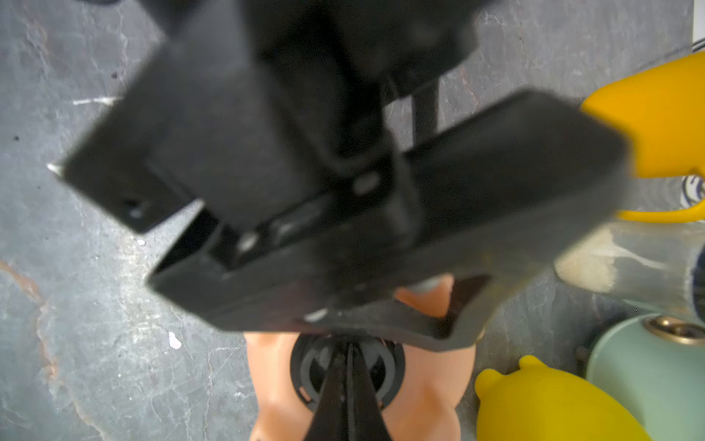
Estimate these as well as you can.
Compare the surface at (x=51, y=163) with the surface at (x=281, y=386): which one is closer to the camera?
Answer:
The surface at (x=281, y=386)
Now determine: the black plug near (x=316, y=366) or the surface at (x=58, y=270), which is farther from the camera?
Answer:
The surface at (x=58, y=270)
In this picture, how far from the camera is the surface at (x=147, y=303), in millimetres?
Answer:
160 mm
